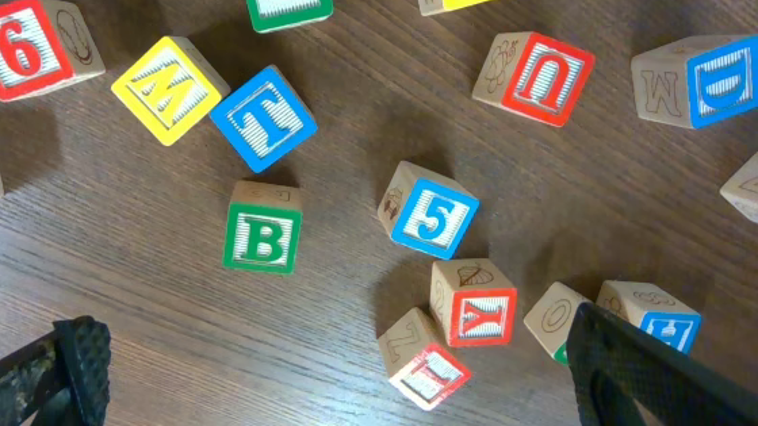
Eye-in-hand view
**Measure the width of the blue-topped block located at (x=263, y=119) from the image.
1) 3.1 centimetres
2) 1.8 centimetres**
1) 3.1 centimetres

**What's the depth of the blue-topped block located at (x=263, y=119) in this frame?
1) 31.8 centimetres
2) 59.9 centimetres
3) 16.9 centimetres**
3) 16.9 centimetres

